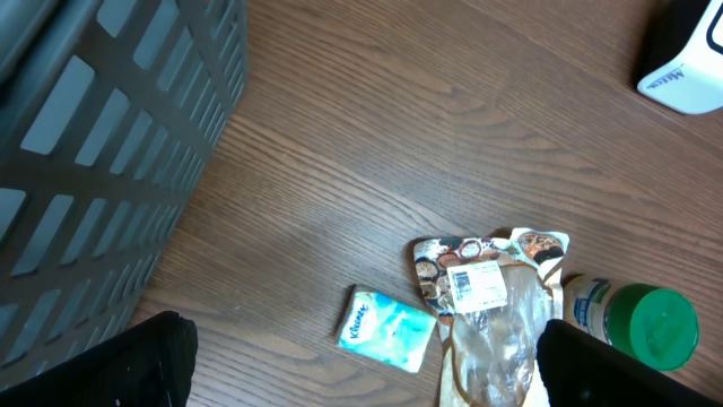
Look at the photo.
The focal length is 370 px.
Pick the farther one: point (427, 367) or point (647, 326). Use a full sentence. When point (427, 367) and point (647, 326) are compared by camera distance, the farther is point (427, 367).
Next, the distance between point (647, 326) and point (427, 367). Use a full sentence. The distance of point (647, 326) from point (427, 367) is about 7.2 inches.
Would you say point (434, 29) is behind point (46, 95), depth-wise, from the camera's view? yes
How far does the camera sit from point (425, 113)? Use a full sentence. The depth of point (425, 113) is 14.1 inches.
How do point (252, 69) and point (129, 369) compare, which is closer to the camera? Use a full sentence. Of the two, point (252, 69) and point (129, 369), the one nearest the camera is point (129, 369).
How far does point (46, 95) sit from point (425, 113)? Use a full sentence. From point (425, 113) to point (46, 95) it is 12.3 inches.
